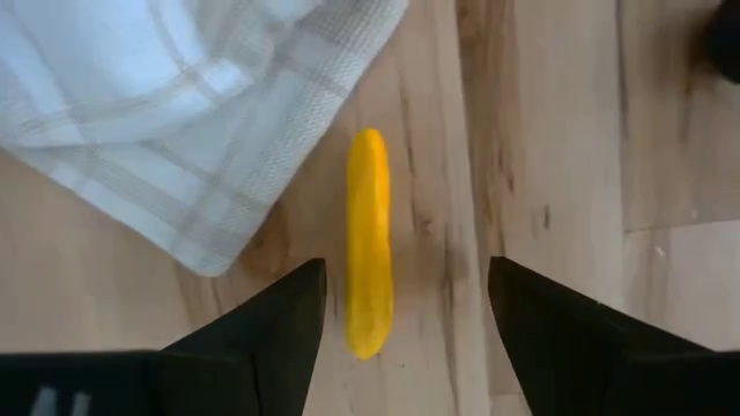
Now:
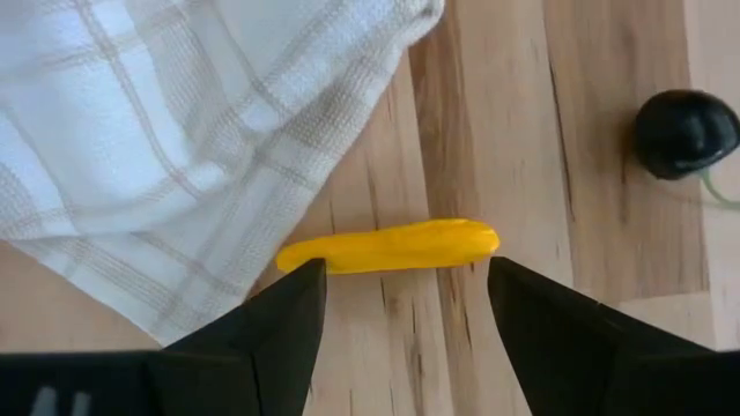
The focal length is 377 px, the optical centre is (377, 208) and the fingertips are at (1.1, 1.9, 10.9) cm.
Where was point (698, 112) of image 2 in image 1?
out of view
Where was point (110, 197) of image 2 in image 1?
[116, 93]
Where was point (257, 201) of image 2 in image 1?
[279, 107]
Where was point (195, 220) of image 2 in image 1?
[211, 126]
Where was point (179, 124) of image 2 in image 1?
[191, 14]
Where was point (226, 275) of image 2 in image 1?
[246, 189]
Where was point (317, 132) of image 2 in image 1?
[345, 28]
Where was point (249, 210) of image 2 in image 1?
[270, 117]
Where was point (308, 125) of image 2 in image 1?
[335, 20]
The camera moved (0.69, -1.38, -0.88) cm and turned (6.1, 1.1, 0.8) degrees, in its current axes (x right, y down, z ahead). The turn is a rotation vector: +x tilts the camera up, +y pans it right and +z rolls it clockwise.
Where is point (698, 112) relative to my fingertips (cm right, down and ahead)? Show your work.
In image 1: out of view, so can't triangulate
Depth by eye ≈ 10.1 cm
Right of the camera = (x − centre x) × depth ÷ focal length = (698 − 377) × 10.1 ÷ 377 = 8.6 cm
Down from the camera = (y − centre y) × depth ÷ focal length = (112 − 208) × 10.1 ÷ 377 = -2.6 cm
Offset = (right, down, depth) − fingertips = (8.6, -2.6, 10.1) − (1.1, 1.9, 10.9) = (7.5, -4.5, -0.8) cm
Between the fingers? no
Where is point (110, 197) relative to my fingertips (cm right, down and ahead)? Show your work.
In image 1: (116, 93)
Lens distortion: small
Corrected for the turn = (116, 93) rotated by (-6.1, -1.1, -0.8) degrees = (111, 138)
Parallax in y = 138 − 197 = -59 px
Pixels from centre = 138 − 208 = -70 px
Depth = (focal length × move down − pixels from centre × move ahead) ÷ parallax = (377 × (-1.38) − (-70) × (-0.88)) ÷ (-59) = (-520.26 − 61.6) ÷ (-59) = -581.86 ÷ (-59) = 9.9 cm
Right of the camera = (x − centre x) × depth ÷ focal length = (110 − 377) × 9.9 ÷ 377 = -7.0 cm
Down from the camera = (y − centre y) × depth ÷ focal length = (197 − 208) × 9.9 ÷ 377 = -0.3 cm
Offset = (right, down, depth) − fingertips = (-7.0, -0.3, 9.9) − (1.1, 1.9, 10.9) = (-8.1, -2.2, -1.0) cm
Between the fingers? no
